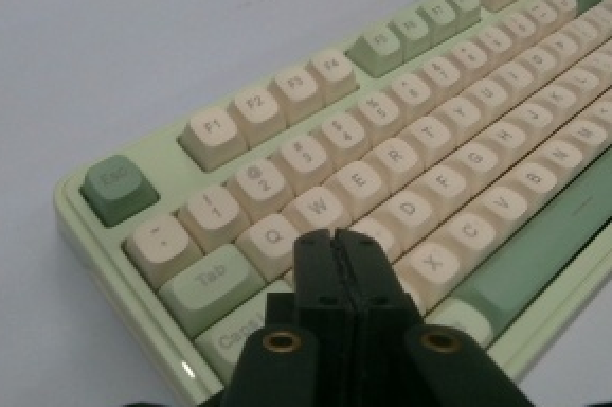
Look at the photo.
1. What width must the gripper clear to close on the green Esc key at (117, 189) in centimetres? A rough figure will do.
The physical width of the green Esc key at (117, 189) comes out to 2 centimetres.
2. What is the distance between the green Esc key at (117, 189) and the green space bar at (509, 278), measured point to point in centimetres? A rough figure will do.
From the green Esc key at (117, 189) to the green space bar at (509, 278) it is 12 centimetres.
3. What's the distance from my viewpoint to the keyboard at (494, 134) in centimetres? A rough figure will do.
The keyboard at (494, 134) is at a depth of 18 centimetres.
